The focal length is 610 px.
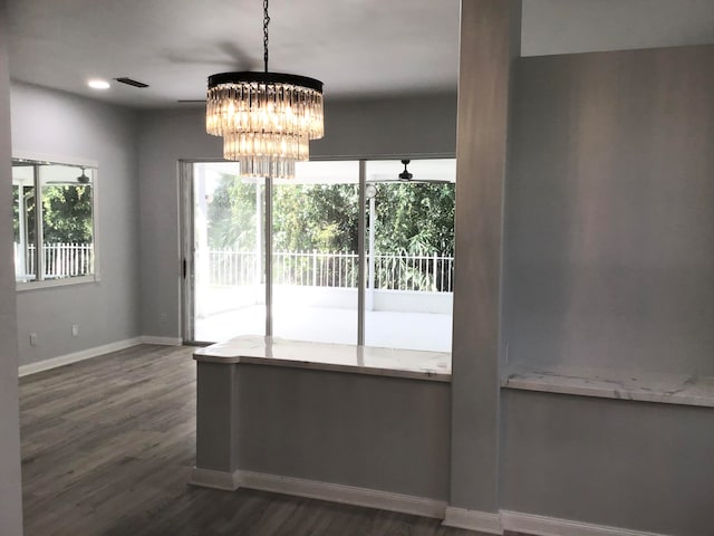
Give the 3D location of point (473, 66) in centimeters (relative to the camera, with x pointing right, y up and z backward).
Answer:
(53, 91, -275)

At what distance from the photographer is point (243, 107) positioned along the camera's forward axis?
3000mm

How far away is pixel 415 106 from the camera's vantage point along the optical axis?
5965mm

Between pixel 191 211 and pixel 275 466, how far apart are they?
14.5 feet

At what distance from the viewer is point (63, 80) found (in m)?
5.41

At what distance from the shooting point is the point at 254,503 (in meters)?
3.13

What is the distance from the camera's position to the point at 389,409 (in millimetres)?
3037

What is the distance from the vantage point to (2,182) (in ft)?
7.25

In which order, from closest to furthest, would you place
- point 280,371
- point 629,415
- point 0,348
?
point 0,348 → point 629,415 → point 280,371

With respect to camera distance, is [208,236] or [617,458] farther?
[208,236]

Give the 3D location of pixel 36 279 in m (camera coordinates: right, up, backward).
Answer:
(-3.00, -0.11, -5.68)

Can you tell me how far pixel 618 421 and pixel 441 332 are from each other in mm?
3631

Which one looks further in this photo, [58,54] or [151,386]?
[151,386]

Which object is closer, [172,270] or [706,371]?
[706,371]

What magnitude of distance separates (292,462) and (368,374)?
66 cm

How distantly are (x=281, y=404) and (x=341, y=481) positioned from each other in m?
0.50

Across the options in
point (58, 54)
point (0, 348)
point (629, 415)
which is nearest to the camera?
point (0, 348)

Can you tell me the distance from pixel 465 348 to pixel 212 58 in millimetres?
3007

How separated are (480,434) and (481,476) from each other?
0.20 meters

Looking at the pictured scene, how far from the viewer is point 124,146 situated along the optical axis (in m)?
6.82

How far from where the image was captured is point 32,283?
5645mm

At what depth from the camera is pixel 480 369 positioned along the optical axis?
283cm

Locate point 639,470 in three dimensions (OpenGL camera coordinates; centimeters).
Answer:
(126, -90, -271)
